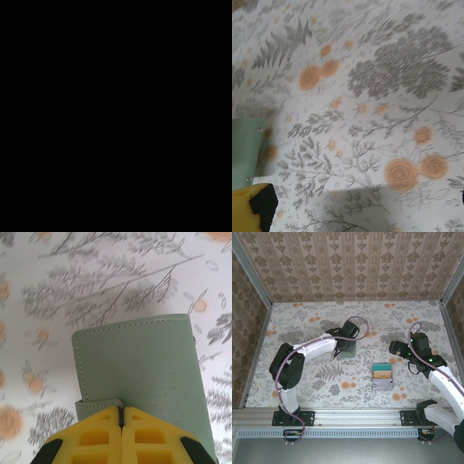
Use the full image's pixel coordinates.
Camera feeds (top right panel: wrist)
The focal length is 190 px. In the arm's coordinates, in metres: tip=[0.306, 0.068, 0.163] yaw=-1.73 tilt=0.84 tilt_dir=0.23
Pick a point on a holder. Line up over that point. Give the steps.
Holder: at (237, 152)
Where the gripper would land: (418, 184)
Gap right in the image ≈ -0.245 m
Gap up in the image ≈ 0.047 m
Image right, in the arm's axes = (cos(yaw), sin(yaw)) = (cos(-1.73), sin(-1.73)) = (-0.159, -0.987)
Image up, in the arm's axes = (-sin(yaw), cos(yaw)) = (0.987, -0.159)
Move = gap right × image right + gap up × image up = -0.245 × (-0.159, -0.987) + 0.047 × (0.987, -0.159) = (0.085, 0.234) m
Goal = tip + move = (0.306, 0.068) + (0.085, 0.234) = (0.391, 0.302) m
Length of the move = √(0.085² + 0.234²) = 0.249 m
Lined up before the move (within 0.02 m)? 0.249 ≥ 0.02, so no
